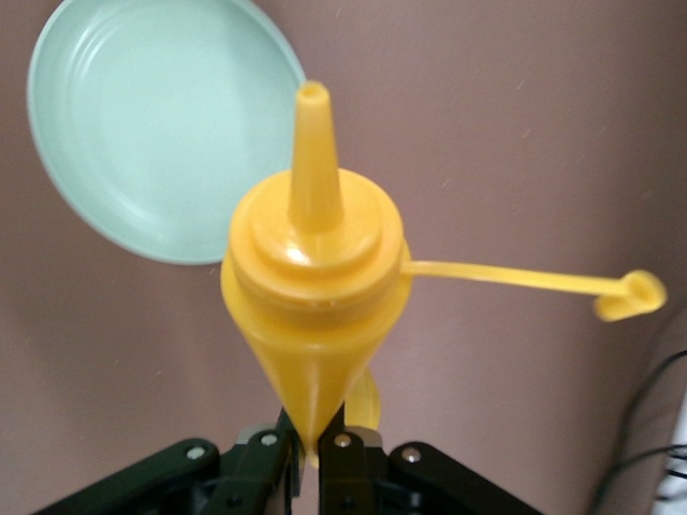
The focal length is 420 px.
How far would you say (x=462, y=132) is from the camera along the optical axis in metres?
0.324

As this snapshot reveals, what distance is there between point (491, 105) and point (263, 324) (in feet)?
0.933

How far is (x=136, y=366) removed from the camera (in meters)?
0.397

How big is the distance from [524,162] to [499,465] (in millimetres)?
334

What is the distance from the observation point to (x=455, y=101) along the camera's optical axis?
0.316 meters

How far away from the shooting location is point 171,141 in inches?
12.45

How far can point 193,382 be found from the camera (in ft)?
1.333

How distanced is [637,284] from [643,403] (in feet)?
0.990

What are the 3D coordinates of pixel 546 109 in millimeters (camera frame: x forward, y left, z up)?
(320, -156, 116)

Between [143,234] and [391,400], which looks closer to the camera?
[143,234]

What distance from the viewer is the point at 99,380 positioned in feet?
1.321

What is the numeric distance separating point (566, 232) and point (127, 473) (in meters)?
0.363

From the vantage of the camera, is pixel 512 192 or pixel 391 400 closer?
pixel 512 192

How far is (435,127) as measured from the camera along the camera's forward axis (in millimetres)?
323

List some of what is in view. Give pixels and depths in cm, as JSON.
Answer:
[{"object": "yellow squeeze bottle", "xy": [313, 290], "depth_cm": 10.1}]

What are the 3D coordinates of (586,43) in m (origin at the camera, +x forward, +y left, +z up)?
(0.303, -0.177, 0.159)

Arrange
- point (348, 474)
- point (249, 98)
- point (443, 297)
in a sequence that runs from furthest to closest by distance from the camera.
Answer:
point (443, 297) > point (249, 98) > point (348, 474)

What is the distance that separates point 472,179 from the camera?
13.34 inches
